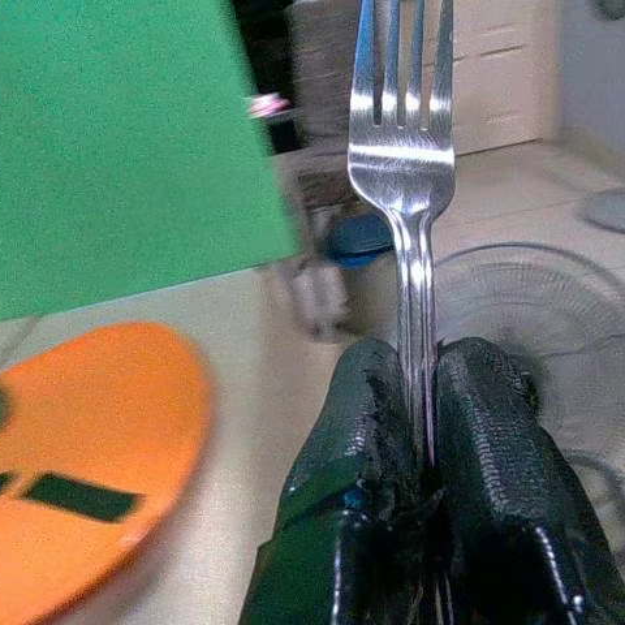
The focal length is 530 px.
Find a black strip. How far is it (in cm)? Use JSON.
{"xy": [97, 501], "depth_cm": 25.3}
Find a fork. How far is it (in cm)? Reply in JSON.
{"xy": [400, 155], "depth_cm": 11.9}
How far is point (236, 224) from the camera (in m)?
0.446
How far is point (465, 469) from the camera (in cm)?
6.4
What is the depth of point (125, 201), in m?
0.425
